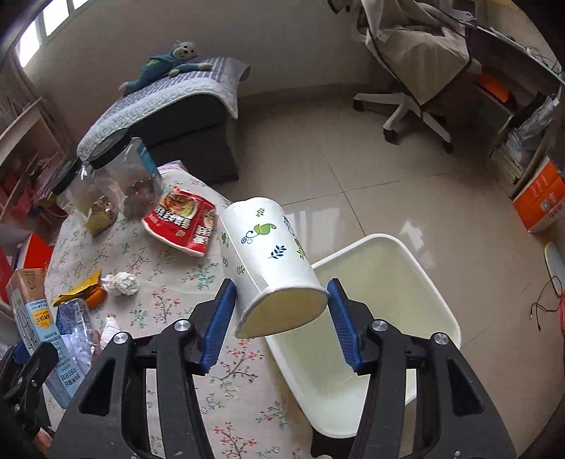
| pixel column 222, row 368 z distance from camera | 21.7 centimetres |
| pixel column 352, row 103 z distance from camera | 103.6 centimetres |
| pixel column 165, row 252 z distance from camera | 31.4 centimetres |
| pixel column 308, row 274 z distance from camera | 10.3 centimetres |
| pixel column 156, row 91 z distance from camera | 47.5 centimetres |
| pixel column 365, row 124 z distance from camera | 90.3 centimetres |
